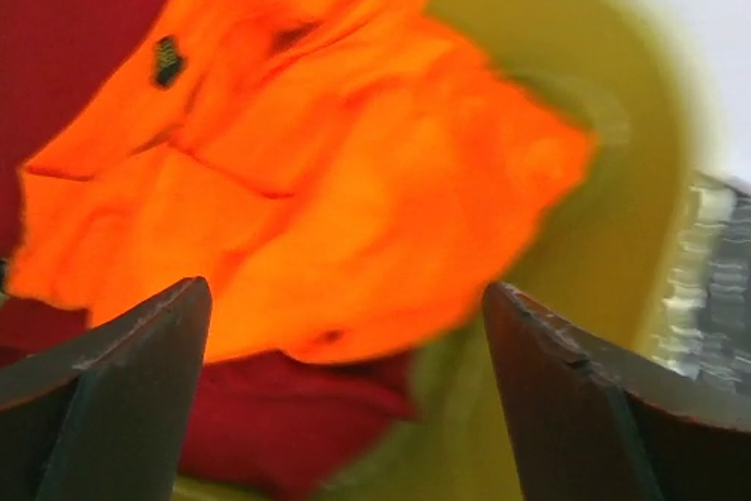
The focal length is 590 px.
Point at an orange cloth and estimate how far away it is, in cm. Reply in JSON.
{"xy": [338, 164], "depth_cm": 25.5}
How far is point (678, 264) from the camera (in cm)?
22.8
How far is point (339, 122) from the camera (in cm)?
25.8
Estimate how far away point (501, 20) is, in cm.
26.5
